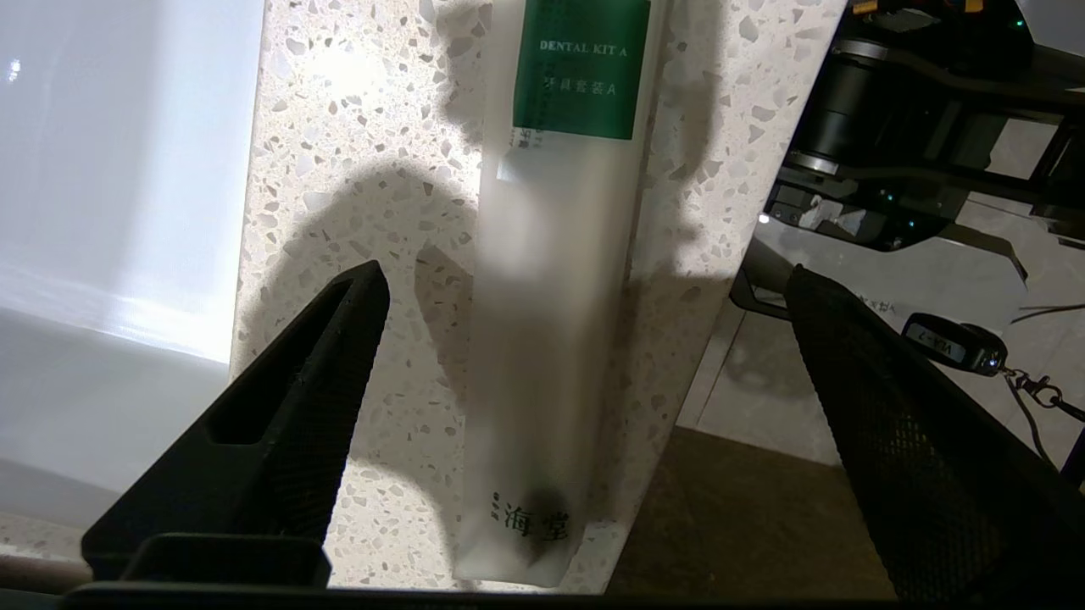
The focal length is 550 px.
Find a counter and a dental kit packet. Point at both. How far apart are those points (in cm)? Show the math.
Counter: at (357, 126), depth ≈ 13.3 cm
Dental kit packet: at (551, 340), depth ≈ 13.8 cm
Offset across the image ≈ 7.0 cm
Depth offset = 13.8 − 13.3 = 0.5 cm
Distance = √(offset across the image² + depth offset²) = √(7.0² + 0.5²) = 7.0 cm
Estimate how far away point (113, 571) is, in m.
0.06
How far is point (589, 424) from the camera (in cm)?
14.8
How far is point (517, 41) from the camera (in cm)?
12.2
